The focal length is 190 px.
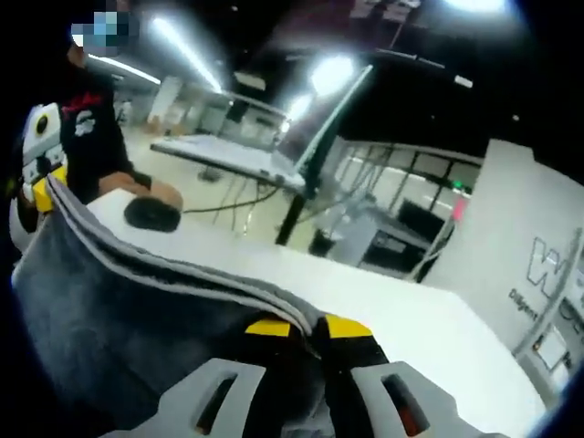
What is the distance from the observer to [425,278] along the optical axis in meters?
2.195

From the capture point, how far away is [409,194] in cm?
343.8

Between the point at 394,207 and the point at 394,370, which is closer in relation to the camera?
the point at 394,370

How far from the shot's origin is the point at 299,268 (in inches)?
12.79

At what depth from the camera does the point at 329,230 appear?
2339 mm

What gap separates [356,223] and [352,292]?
1824mm

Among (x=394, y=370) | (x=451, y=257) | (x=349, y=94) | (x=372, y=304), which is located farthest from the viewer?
(x=451, y=257)

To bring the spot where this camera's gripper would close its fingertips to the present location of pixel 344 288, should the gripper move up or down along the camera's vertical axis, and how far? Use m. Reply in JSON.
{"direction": "down", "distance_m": 0.054}

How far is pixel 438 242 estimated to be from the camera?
2.056 meters

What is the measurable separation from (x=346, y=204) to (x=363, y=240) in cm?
52.4

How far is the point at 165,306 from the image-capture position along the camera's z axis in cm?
10.0

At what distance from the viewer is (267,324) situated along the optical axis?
0.292ft

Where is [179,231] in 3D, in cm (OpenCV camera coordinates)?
(-19.2, 0.7, 25.1)

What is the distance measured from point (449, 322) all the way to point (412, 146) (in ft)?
13.877

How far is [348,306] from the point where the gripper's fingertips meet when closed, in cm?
17.6

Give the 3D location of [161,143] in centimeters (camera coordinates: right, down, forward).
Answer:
(-21.9, -12.8, 21.6)

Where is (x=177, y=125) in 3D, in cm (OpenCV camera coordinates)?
(-288.5, -230.1, 323.6)

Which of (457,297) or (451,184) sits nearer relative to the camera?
(457,297)

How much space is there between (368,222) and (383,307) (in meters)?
1.739

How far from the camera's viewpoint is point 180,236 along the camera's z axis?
242mm

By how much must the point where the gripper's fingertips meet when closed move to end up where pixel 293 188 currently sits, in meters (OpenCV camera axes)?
(-0.029, -0.117, 0.176)

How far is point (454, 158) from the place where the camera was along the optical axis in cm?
260.3

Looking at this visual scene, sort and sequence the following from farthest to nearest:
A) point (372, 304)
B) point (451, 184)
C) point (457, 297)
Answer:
point (451, 184), point (457, 297), point (372, 304)

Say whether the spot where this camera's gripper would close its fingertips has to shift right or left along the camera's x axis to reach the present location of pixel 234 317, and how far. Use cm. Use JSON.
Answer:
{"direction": "left", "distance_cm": 5.5}

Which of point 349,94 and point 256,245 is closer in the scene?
point 349,94

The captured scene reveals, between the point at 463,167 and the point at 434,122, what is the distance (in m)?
0.922

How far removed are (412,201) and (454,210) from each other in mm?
1489
